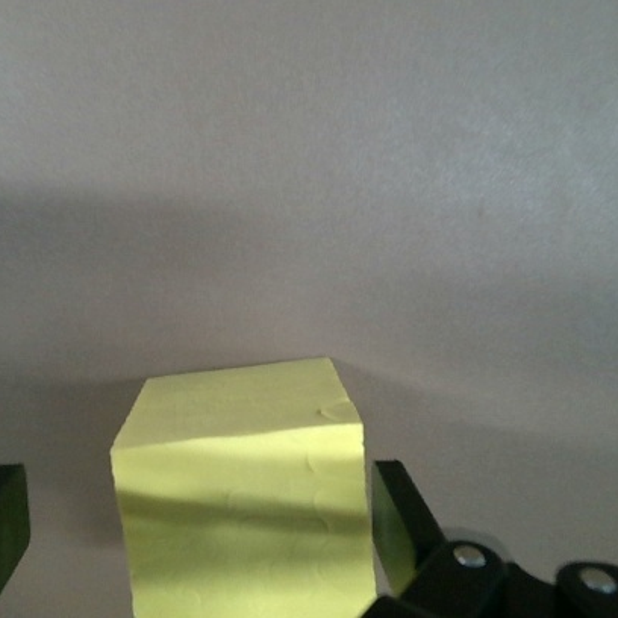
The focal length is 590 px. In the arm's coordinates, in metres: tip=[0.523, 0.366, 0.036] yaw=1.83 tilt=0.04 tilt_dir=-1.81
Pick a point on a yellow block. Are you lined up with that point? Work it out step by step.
Yellow block: at (246, 499)
Spot straight below the gripper: (201, 470)
Offset right in the image ≈ 0.012 m
Offset up in the image ≈ 0.003 m
Image right, in the arm's axes = (cos(yaw), sin(yaw)) = (cos(1.83), sin(1.83)) = (-0.256, 0.967)
Image up, in the arm's axes = (-sin(yaw), cos(yaw)) = (-0.967, -0.256)
Move = offset right × image right + offset up × image up = 0.012 × (-0.256, 0.967) + 0.003 × (-0.967, -0.256) = (-0.006, 0.011) m
Goal = tip + move = (0.523, 0.366) + (-0.006, 0.011) = (0.517, 0.377) m
Distance to move = √((-0.006)² + 0.011²) = 0.013 m
Lined up (within 0.02 m)? 0.013 < 0.02, so yes
